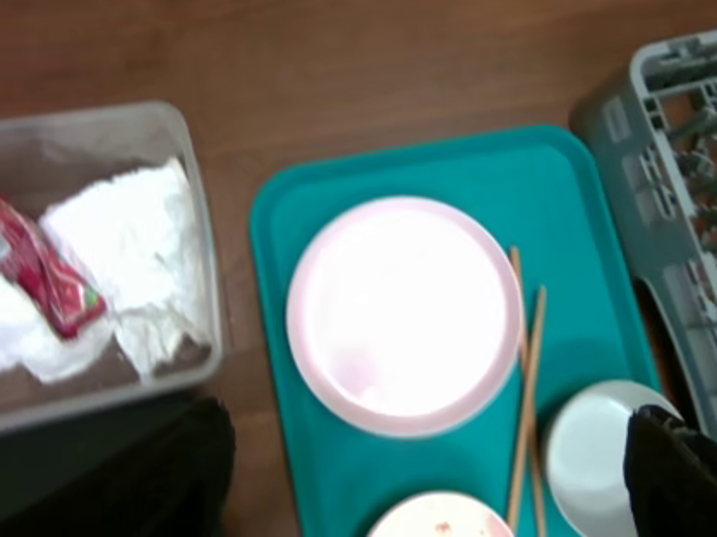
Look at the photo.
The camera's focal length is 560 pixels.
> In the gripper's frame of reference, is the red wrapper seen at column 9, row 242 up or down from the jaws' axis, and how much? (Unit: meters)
down 0.111
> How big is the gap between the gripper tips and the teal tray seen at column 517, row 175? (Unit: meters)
0.420
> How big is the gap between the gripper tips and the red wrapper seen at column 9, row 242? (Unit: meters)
0.429
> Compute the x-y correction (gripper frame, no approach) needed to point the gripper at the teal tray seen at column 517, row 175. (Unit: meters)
right 0.076 / down 0.105
